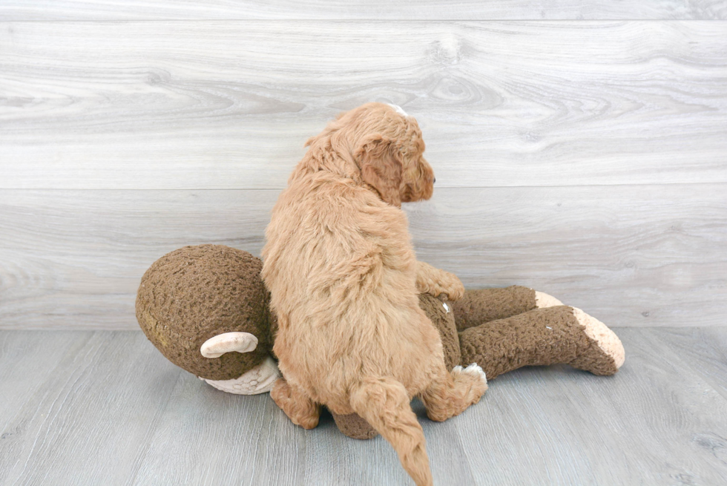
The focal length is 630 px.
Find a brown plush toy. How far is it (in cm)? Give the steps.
Pixel: (244, 326)
Opposite edges: (136, 312), (622, 349)
Span in pixels = sqrt((622 - 136)^2 + (349 - 312)^2) = 487 px
Physical span ≈ 45.0 cm
Distance from the camera = focal length * physical span / span in pixels = 630 * 45.0 / 487 = 58.2 cm
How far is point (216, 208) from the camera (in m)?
0.673
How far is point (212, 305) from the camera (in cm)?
54.7
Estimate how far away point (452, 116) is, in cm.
64.9
